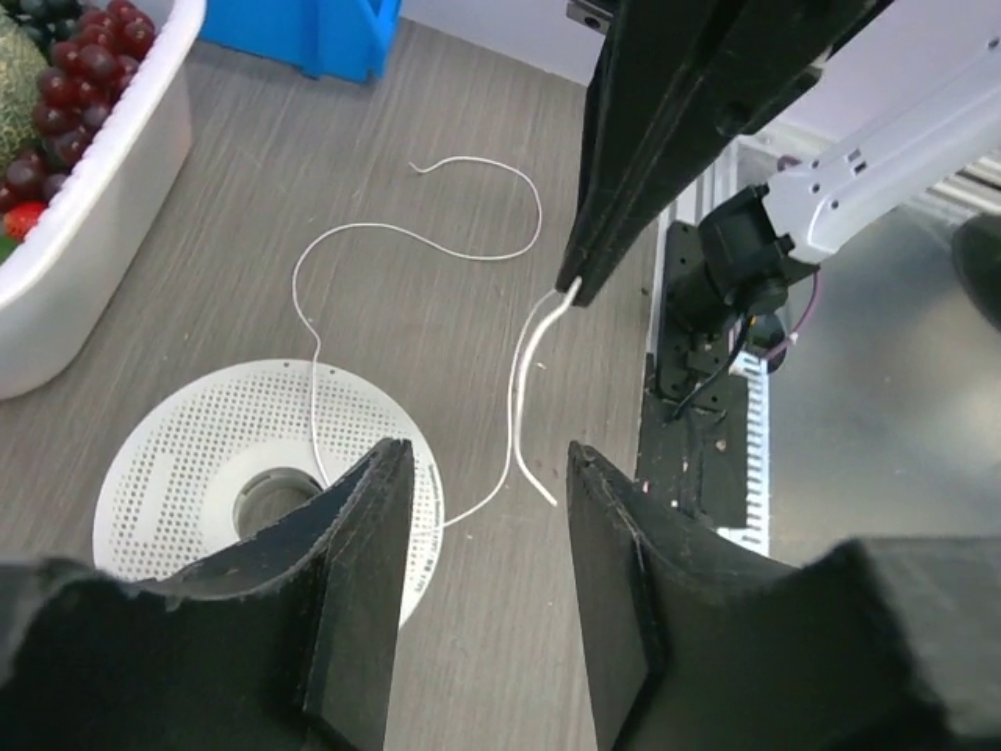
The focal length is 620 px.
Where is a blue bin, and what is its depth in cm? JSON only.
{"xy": [329, 38], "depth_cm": 54.5}
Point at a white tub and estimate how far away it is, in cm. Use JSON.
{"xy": [60, 280], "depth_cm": 35.3}
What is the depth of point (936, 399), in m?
0.644
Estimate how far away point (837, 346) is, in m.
0.635
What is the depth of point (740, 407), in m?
0.568
